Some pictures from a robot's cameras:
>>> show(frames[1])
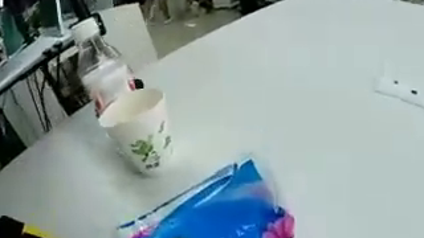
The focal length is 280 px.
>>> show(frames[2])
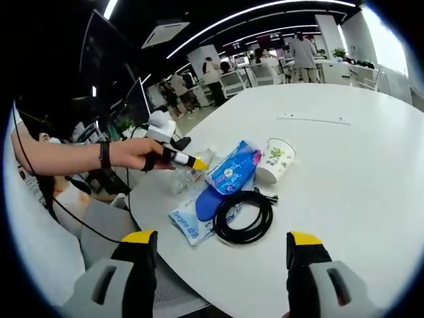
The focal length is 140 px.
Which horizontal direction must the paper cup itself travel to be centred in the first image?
right
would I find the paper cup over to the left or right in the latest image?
right
